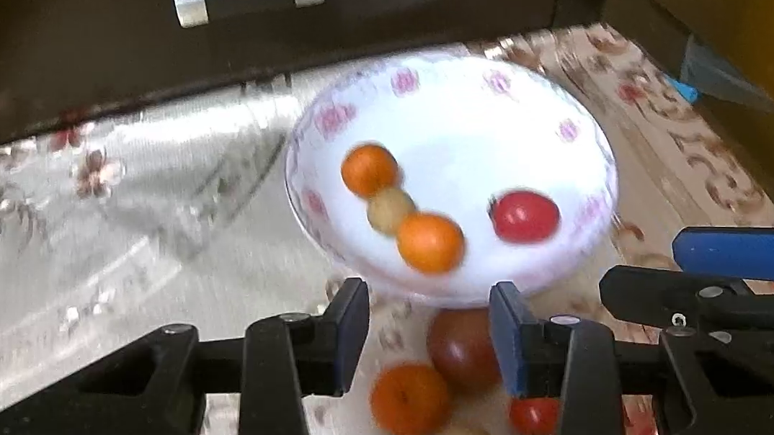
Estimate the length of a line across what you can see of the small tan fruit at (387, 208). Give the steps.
True size ~ 2.5 cm
Edges: (372, 228), (402, 191)
Apparent size = sqrt((402 - 372)**2 + (228 - 191)**2) = 48 px
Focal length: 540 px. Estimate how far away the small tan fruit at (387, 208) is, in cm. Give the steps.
Depth = focal length * true size / apparent size = 540 * 2.5 / 48 = 28.1 cm
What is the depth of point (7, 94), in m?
0.279
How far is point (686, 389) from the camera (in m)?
0.072
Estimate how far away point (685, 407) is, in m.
0.069
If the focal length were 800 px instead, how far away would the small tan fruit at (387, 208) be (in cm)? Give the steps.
Depth = focal length * true size / apparent size = 800 * 2.5 / 48 = 41.7 cm
